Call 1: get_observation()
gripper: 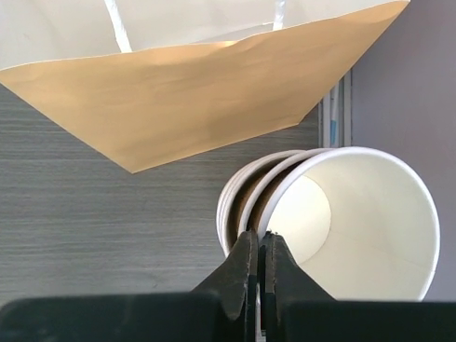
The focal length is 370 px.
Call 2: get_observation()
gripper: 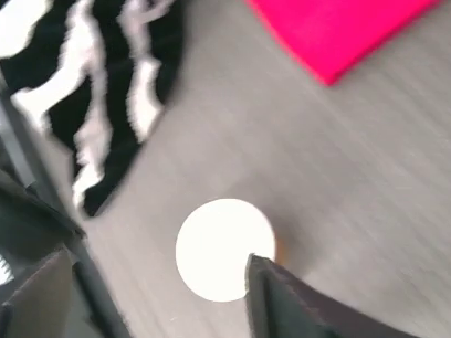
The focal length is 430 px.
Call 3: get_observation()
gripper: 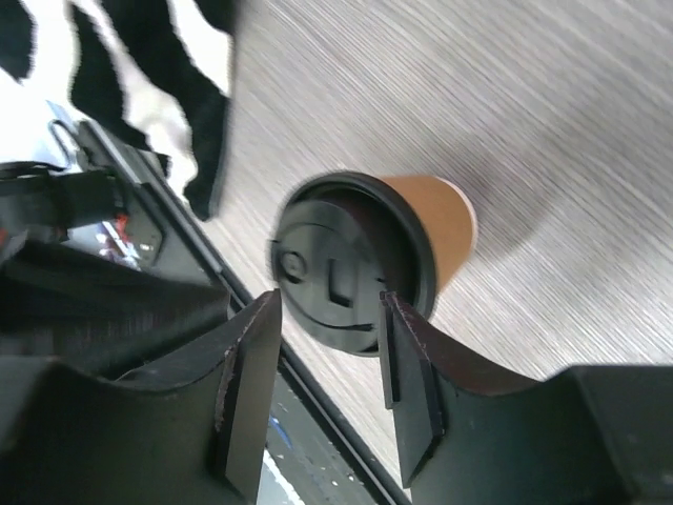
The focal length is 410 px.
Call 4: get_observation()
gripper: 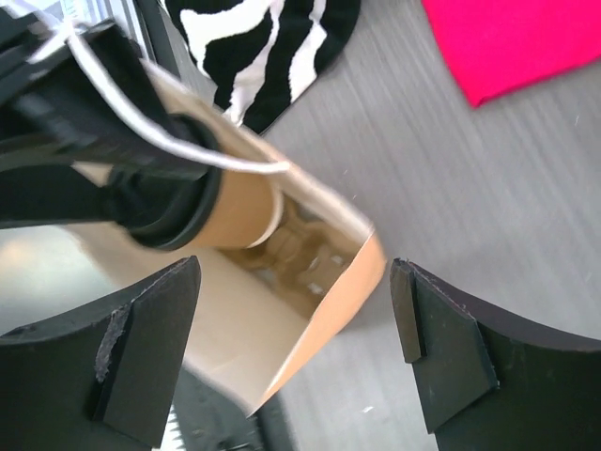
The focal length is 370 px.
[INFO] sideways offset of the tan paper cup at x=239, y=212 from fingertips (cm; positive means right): -3.8
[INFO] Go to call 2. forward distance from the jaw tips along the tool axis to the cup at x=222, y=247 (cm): 13.5
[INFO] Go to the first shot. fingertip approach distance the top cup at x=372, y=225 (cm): 3.2
